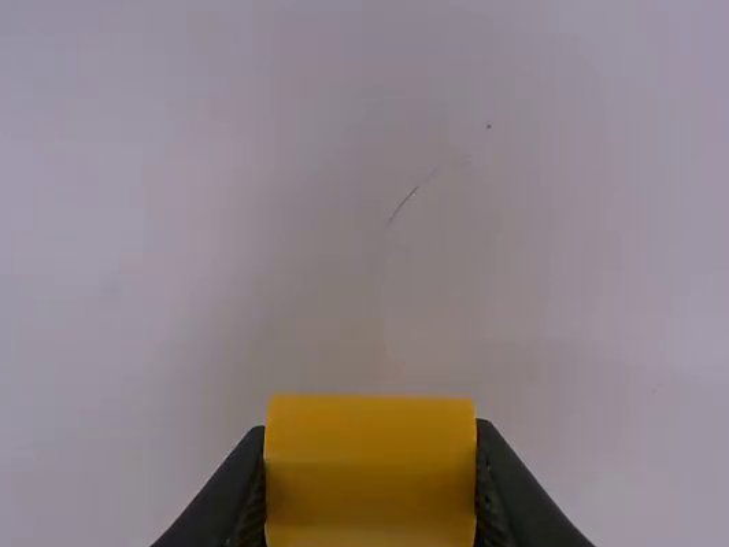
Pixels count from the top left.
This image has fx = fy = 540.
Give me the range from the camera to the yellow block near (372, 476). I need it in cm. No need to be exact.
8 centimeters.

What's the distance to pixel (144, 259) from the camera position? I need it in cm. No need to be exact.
12 centimeters.

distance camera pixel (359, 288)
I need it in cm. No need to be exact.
12 centimeters.

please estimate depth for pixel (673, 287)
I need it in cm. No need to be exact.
13 centimeters.

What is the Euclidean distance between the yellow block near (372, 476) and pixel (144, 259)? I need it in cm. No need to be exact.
7 centimeters.

